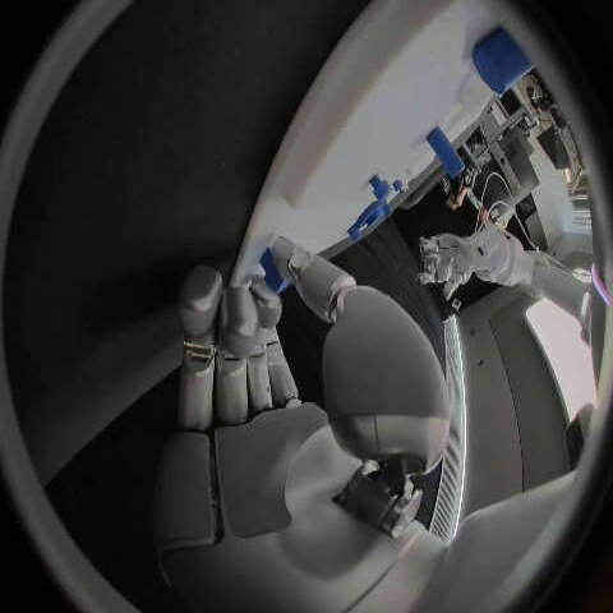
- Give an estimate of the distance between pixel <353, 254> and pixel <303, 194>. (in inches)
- ~49.2 in
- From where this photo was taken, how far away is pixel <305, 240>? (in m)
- ~0.172 m
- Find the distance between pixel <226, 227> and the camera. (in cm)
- ~8.2 cm
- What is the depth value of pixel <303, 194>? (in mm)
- ~69 mm
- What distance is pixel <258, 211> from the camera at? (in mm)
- ~84 mm
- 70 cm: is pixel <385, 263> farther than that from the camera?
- yes
